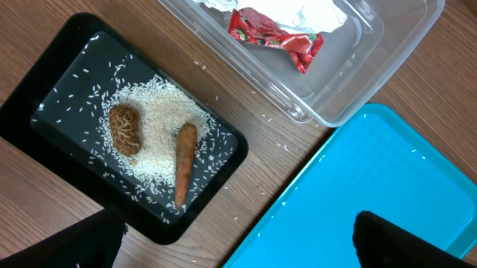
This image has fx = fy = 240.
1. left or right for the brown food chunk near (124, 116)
Left.
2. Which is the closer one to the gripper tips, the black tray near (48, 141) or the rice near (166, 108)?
The rice.
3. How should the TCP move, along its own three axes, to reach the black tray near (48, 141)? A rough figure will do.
261 mm to the left; 81 mm down; 219 mm forward.
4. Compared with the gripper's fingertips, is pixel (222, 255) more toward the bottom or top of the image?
Bottom.
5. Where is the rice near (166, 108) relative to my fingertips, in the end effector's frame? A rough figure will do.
100 mm to the left; 42 mm down; 246 mm forward.
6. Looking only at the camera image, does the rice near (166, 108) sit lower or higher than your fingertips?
Higher.
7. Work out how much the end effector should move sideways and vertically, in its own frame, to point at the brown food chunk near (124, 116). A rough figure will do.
146 mm to the left; 43 mm down.
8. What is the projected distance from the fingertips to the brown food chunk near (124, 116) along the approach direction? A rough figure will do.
216 mm.
